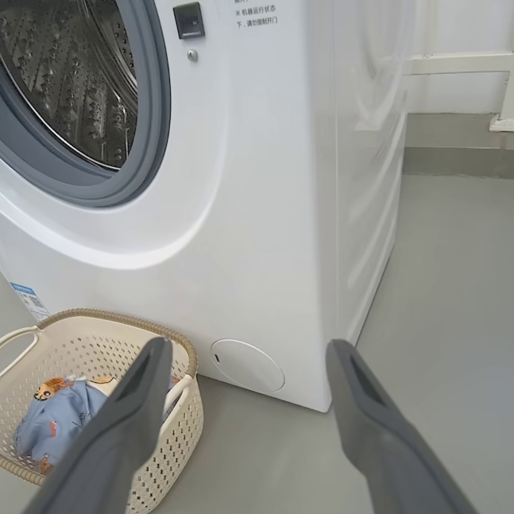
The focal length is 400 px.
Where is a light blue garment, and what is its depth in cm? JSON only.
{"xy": [62, 414], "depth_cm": 47.4}
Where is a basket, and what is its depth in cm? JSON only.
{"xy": [86, 344], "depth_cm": 60.7}
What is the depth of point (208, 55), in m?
0.29
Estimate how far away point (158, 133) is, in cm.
35.8
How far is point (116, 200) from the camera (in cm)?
44.8
